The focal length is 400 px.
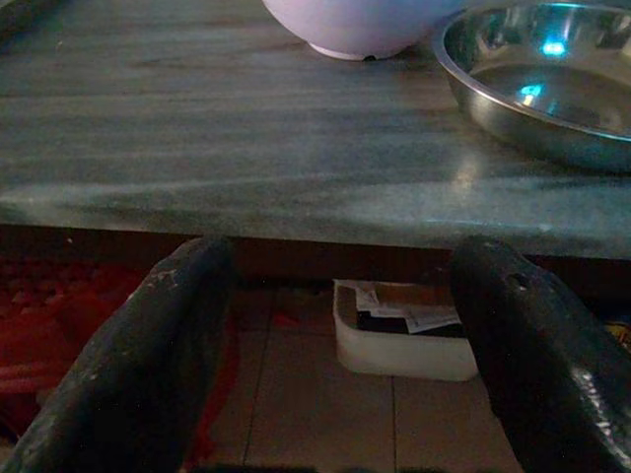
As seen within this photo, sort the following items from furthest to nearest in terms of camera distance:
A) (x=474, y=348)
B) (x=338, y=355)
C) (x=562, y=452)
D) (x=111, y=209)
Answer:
(x=338, y=355), (x=111, y=209), (x=474, y=348), (x=562, y=452)

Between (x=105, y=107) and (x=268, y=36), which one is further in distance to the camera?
(x=268, y=36)

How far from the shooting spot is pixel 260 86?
0.25m

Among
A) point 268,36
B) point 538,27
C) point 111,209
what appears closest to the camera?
point 111,209

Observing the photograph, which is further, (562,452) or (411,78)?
(411,78)

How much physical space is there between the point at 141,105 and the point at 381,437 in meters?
0.71

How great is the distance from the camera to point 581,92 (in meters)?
0.24

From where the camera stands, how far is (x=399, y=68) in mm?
264

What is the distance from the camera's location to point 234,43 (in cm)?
29.3

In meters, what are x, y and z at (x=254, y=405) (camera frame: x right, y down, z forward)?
(-0.125, 0.331, 0.771)

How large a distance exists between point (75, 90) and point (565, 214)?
0.29 metres

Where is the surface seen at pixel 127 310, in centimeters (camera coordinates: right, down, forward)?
(-3.2, 1.3, 6.6)

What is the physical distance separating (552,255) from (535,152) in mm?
49

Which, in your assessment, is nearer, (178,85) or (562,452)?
(562,452)

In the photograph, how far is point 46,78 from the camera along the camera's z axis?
10.32 inches

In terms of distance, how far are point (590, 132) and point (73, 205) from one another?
234mm

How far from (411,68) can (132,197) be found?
0.19m

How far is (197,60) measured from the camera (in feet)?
0.91

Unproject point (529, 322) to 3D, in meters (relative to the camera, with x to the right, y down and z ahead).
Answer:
(0.036, 0.015, 0.067)

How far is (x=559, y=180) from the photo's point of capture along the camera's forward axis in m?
0.19

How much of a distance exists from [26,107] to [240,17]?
0.17 meters

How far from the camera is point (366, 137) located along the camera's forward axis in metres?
0.21

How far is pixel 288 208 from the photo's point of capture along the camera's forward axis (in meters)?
0.18
